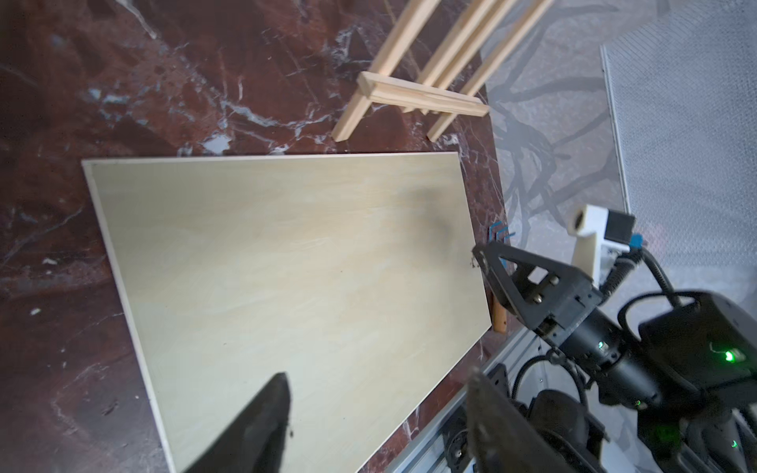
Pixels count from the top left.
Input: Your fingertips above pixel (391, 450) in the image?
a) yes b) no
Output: a) yes
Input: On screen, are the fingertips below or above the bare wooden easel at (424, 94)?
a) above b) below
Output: b) below
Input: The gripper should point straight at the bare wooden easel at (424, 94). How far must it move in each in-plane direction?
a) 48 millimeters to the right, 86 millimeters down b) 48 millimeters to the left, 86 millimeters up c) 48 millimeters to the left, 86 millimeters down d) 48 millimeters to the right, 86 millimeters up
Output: d) 48 millimeters to the right, 86 millimeters up
